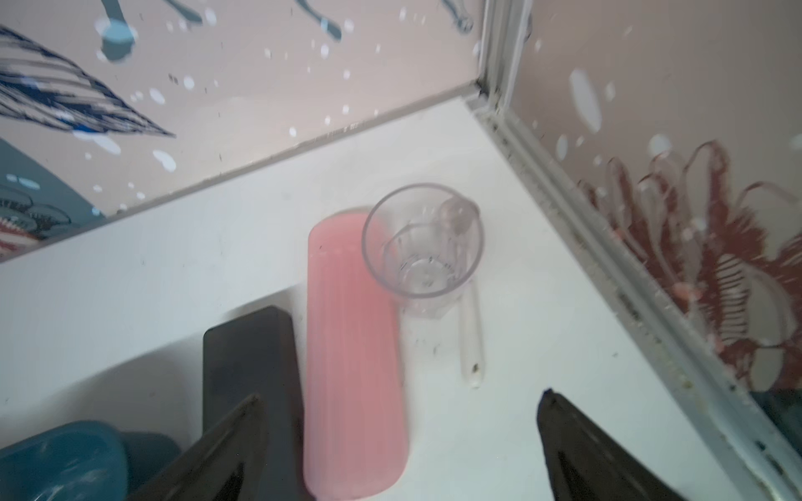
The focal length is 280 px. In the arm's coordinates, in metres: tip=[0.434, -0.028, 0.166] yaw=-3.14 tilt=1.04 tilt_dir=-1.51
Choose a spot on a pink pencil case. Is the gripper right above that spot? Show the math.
Pink pencil case: at (355, 421)
Where the gripper would land: (419, 429)
Error right in the image ≈ -0.051 m
Error up in the image ≈ 0.004 m
Image right, in the arm's axes = (cos(yaw), sin(yaw)) = (cos(-3.14), sin(-3.14)) = (-1.000, -0.002)
Image up, in the arm's axes = (-sin(yaw), cos(yaw)) = (0.002, -1.000)
Move = error right * image right + error up * image up = -0.051 * (-1.000, -0.002) + 0.004 * (0.002, -1.000) = (0.051, -0.004) m
New position = tip + move = (0.434, -0.028) + (0.051, -0.004) = (0.485, -0.032) m
Distance to move = sqrt(0.051^2 + (-0.004)^2) = 0.051 m
Lined up (within 0.02 m)? 0.051 >= 0.02, so no
